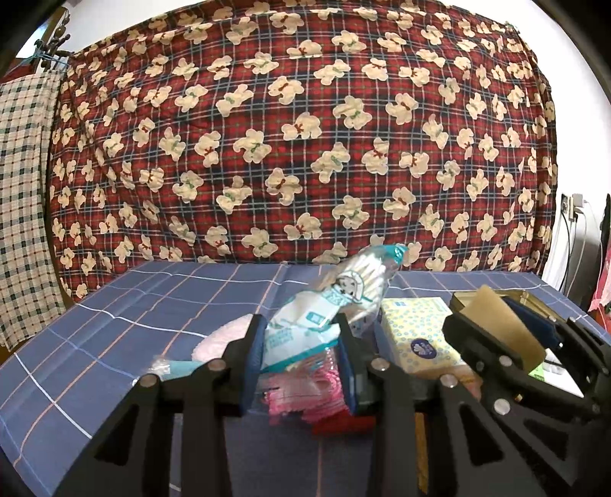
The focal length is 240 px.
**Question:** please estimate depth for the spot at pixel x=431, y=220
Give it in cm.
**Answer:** Roughly 47.2 cm.

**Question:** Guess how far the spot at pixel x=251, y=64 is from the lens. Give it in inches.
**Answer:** The spot at pixel x=251, y=64 sits about 14.3 in away.

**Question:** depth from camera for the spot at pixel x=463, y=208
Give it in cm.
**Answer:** Somewhere near 45.5 cm.

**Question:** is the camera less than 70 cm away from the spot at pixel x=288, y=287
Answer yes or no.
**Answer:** Yes

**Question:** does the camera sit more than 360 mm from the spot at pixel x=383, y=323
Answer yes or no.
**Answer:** No

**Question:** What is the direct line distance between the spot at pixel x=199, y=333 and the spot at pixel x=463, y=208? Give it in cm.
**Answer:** Roughly 60.0 cm.

